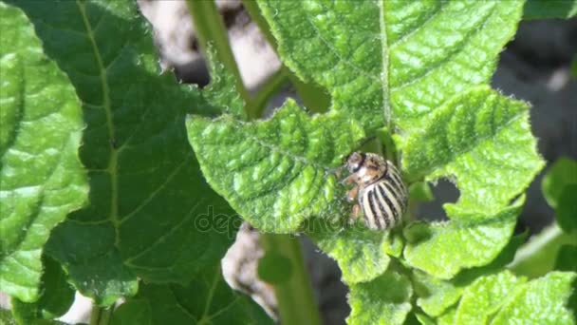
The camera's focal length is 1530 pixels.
[INFO] camera depth of the small leaf located at (276, 164): 190 mm.
[INFO] measured depth of pixel (255, 165): 189 mm.
[INFO] range to pixel (403, 277): 207 mm.
[INFO] pixel (107, 279) z distance from camera: 209 mm.
[INFO] pixel (403, 77) depth (from camera): 199 mm.
